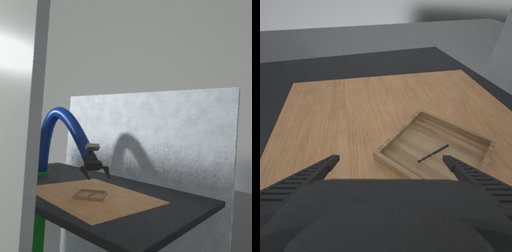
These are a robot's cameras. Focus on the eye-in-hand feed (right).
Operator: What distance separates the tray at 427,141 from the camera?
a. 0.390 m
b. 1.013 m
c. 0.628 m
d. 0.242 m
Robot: d
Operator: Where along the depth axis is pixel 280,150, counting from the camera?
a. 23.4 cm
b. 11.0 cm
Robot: a
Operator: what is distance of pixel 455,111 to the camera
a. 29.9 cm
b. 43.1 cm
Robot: a
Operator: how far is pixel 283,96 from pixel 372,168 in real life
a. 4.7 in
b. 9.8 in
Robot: b
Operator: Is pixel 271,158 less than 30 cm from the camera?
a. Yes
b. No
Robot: a
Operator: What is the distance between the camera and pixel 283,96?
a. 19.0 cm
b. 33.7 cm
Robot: b
